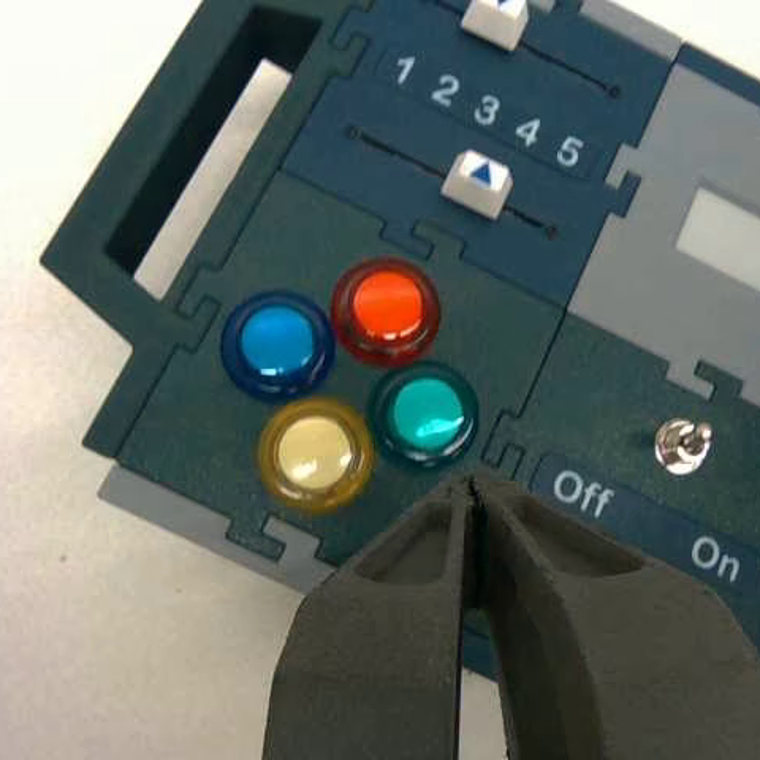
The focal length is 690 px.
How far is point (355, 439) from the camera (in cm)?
19.3
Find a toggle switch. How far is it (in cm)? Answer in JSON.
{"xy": [681, 445], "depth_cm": 20.5}
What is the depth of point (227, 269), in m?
0.20
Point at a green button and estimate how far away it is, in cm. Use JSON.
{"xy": [425, 412], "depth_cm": 19.3}
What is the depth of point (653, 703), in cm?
6.9
